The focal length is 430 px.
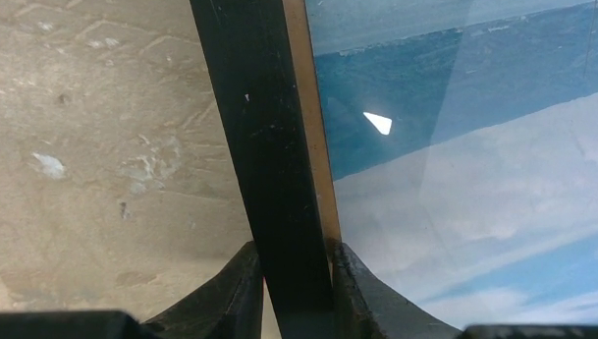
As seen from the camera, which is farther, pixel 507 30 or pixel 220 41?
pixel 507 30

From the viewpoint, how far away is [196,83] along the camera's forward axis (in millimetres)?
124

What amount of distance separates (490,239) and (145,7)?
138mm

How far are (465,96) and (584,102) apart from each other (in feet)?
0.13

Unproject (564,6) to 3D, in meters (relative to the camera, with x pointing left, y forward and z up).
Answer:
(-0.075, 0.119, 0.046)

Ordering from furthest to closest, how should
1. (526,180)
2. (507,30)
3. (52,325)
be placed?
(526,180) → (507,30) → (52,325)

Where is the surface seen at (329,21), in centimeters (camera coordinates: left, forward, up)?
(-0.8, 11.7, 4.0)

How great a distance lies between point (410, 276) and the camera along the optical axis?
162 millimetres

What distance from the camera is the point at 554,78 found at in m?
0.13

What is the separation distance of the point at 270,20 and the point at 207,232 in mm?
78

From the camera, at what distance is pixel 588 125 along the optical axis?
137mm

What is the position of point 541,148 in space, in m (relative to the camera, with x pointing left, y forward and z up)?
(-0.081, 0.140, 0.007)

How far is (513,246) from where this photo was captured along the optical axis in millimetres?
160

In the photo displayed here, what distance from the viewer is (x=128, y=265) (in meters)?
0.15

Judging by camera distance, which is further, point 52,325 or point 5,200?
point 5,200

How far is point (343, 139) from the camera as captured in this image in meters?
0.13

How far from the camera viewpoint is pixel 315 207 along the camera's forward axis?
0.393 ft

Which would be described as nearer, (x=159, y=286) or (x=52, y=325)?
(x=52, y=325)

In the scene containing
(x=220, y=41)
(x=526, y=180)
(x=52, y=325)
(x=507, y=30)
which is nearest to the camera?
(x=52, y=325)

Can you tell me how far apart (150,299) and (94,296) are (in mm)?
20

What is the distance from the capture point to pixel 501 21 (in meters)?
0.12

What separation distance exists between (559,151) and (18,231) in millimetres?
182

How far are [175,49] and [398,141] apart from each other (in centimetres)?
7.2
